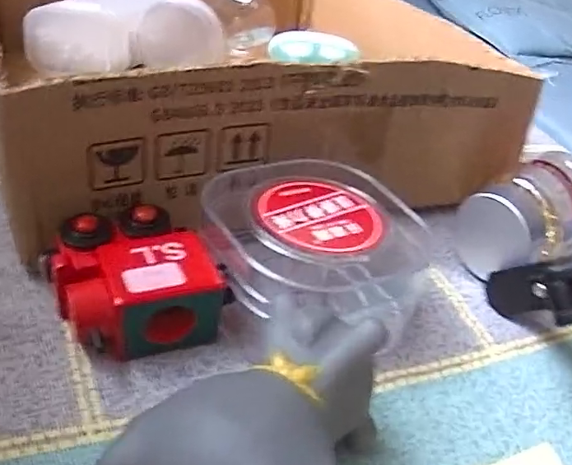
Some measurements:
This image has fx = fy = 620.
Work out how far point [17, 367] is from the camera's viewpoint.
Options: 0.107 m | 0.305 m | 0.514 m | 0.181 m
0.181 m
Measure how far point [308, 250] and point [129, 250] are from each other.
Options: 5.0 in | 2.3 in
2.3 in
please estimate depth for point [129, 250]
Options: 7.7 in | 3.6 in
7.7 in
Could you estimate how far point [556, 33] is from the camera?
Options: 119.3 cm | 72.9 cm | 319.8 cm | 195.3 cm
119.3 cm
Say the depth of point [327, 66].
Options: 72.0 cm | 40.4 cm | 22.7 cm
22.7 cm
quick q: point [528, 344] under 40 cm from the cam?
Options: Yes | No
Yes
